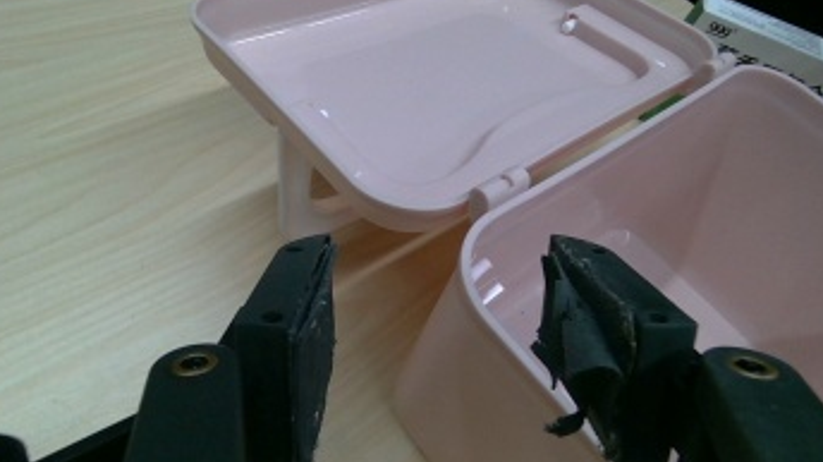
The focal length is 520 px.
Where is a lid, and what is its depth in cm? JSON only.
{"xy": [434, 73], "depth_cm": 24.9}
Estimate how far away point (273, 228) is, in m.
0.288
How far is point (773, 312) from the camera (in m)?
0.285
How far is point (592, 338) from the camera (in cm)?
8.4
